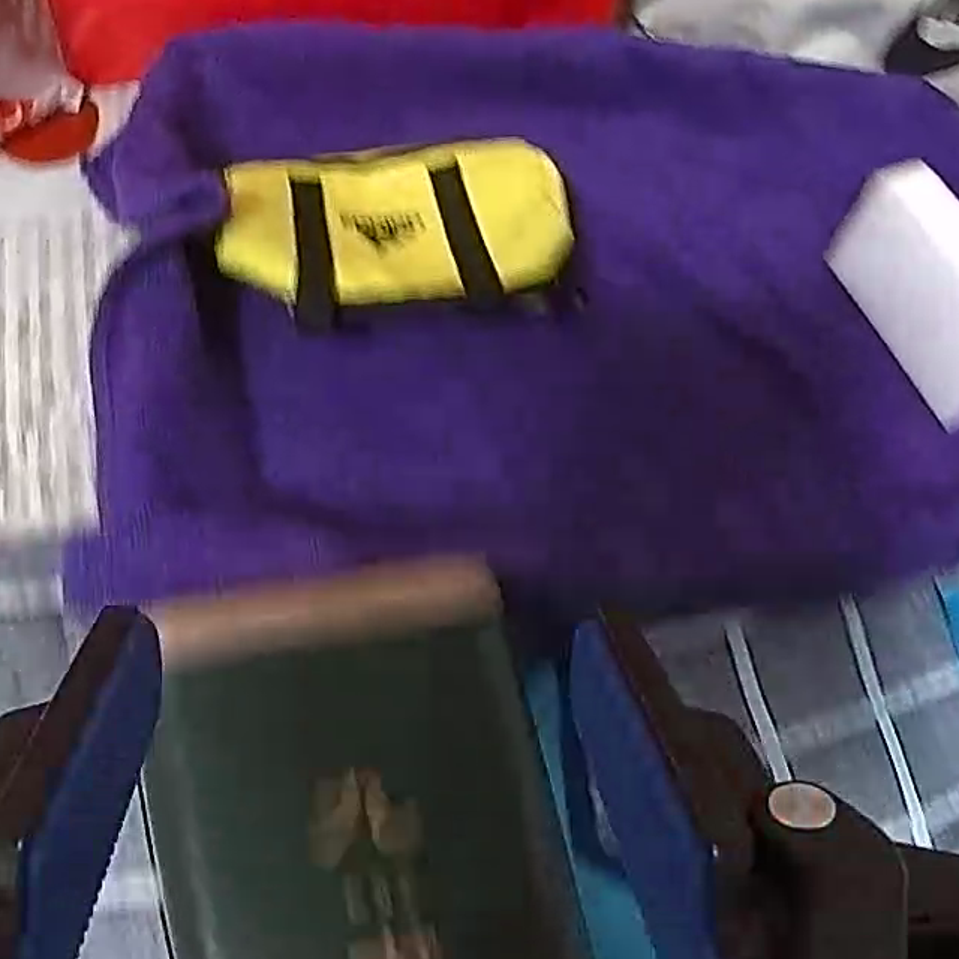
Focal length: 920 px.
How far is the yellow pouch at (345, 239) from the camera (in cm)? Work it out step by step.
Real span ~ 10.9 cm
Edge pixels: (213, 253), (573, 217)
Apparent span = sqrt((573 - 213)**2 + (253 - 217)**2) = 362 px
Distance = focal length * real span / apparent span = 920 * 10.9 / 362 = 27.7 cm
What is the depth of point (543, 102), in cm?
33.6
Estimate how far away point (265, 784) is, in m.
0.163
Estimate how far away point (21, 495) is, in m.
0.257
